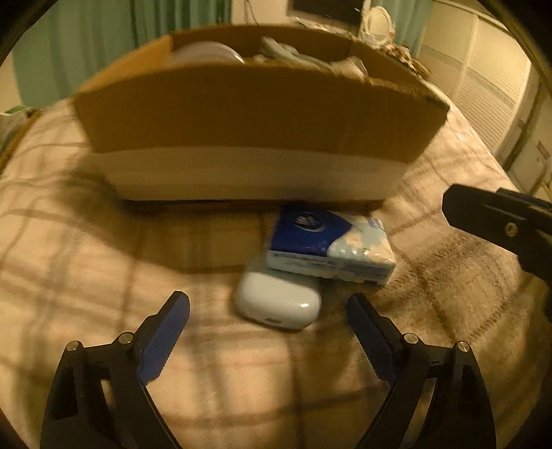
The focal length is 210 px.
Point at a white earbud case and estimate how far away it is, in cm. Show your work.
Position in the image: (280, 303)
Edge pixels: (241, 276), (316, 318)
Apparent span = √((316 − 241)² + (318 − 276)²) = 86 px
Physical span ≈ 4.6 cm
Distance from the camera = focal length × physical span / apparent span = 210 × 4.6 / 86 = 11.2 cm
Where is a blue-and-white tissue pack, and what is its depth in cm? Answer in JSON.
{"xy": [332, 248], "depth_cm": 10.1}
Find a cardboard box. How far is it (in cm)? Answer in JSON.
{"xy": [241, 114], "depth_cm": 7.8}
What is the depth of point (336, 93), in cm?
7.0
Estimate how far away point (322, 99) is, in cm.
7.3
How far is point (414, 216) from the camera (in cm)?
14.0
